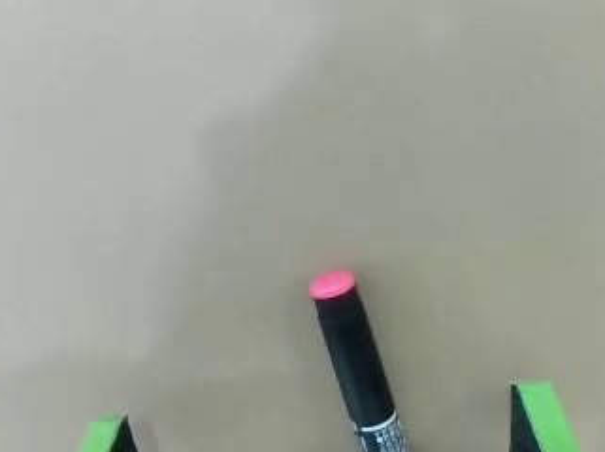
Input: Say the depth of the spot at pixel column 556, row 330. Use centimetres. Tell me briefly.
Output: That's 14.3 centimetres.
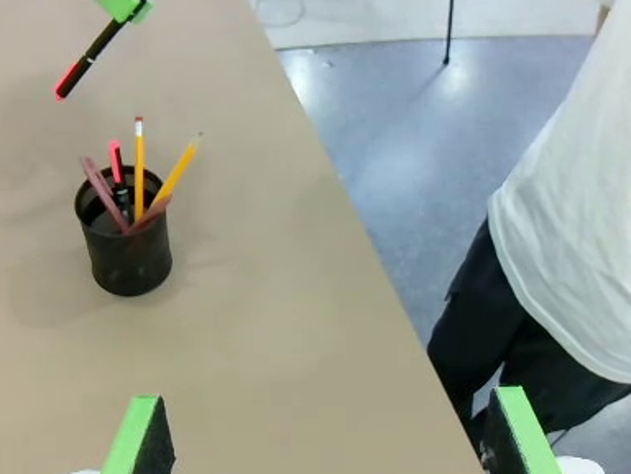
Input: Say the depth of the spot at pixel column 511, row 53. Use centimetres. Tell me briefly.
Output: That's 265.2 centimetres.
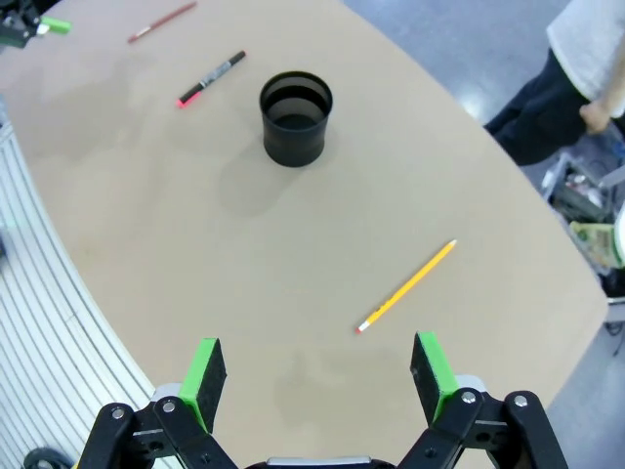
Input: Say the depth of the spot at pixel column 226, row 435. Use centimetres. Tell me briefly.
Output: That's 38.6 centimetres.
